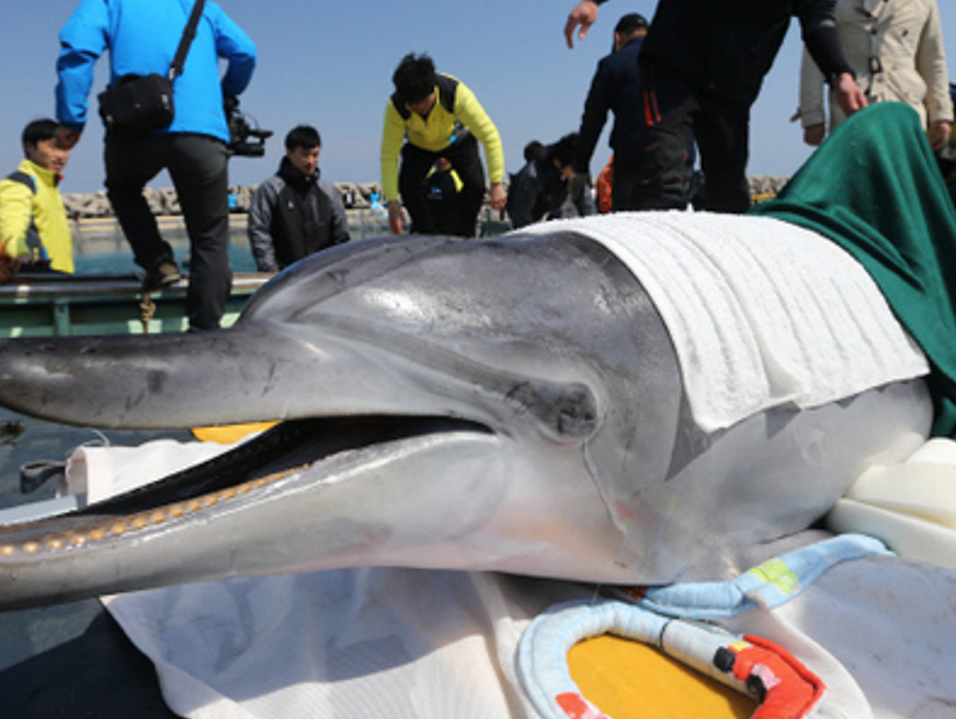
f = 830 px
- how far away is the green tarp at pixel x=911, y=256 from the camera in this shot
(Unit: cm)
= 123.9
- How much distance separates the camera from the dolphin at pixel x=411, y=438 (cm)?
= 76.2
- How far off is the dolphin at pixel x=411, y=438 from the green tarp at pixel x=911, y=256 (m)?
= 0.876
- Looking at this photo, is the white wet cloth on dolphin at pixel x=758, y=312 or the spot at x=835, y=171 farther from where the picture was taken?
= spot at x=835, y=171
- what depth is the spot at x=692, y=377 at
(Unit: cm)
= 88.1
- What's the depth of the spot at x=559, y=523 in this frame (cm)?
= 82.1
